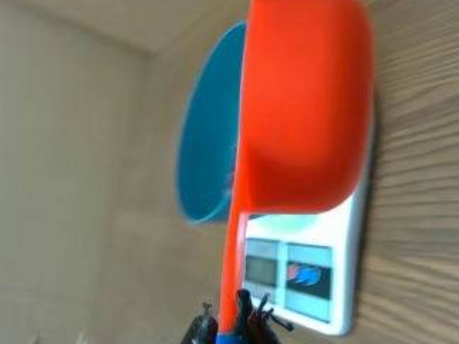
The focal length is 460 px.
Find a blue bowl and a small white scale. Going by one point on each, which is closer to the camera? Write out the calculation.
Blue bowl: pixel (206, 167), depth: about 44.6 cm
Small white scale: pixel (300, 262), depth: about 37.1 cm
Compare the depths: 37.1 < 44.6
Closer: small white scale
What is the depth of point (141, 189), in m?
0.92
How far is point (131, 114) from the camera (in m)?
1.14
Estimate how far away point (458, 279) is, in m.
0.27
